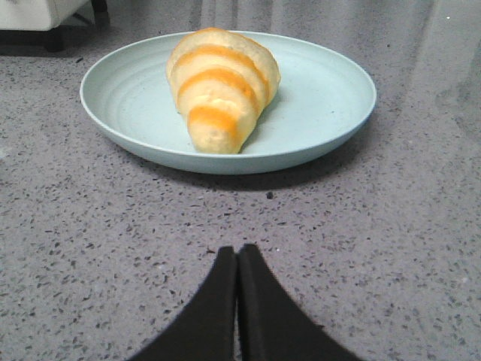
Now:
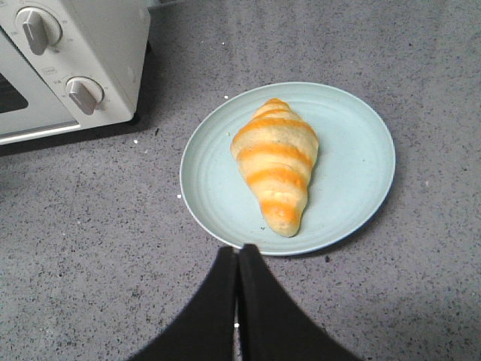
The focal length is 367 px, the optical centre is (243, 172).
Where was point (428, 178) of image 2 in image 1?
[411, 138]
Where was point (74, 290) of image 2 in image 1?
out of view
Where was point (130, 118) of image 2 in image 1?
[48, 26]
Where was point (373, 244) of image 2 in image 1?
[338, 188]
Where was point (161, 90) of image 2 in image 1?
[102, 35]
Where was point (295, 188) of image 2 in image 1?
[242, 97]
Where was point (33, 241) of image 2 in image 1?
out of view
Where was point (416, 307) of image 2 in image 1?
[400, 264]
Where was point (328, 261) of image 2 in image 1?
[270, 198]
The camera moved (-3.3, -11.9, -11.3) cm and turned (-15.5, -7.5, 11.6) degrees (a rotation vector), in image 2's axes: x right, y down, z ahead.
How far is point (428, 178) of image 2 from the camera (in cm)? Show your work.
In image 1: (411, 138)
Lens distortion: small
With the camera's turn undone = (411, 138) rotated by (15.5, 7.5, -11.6) degrees = (467, -19)
Parallax in y = -19 − 178 = -197 px
Pixels from centre = -19 − 172 = -191 px
Depth = (focal length × move down − pixels from centre × move ahead) / parallax = (367 × (-11.9) − (-191) × (-11.3)) / (-197) = (-4367.3 − 2158.3) / (-197) = -6525.6 / (-197) = 33.1 cm
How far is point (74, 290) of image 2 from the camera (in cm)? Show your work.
In image 1: out of view, so can't triangulate
Depth ≈ 33.9 cm
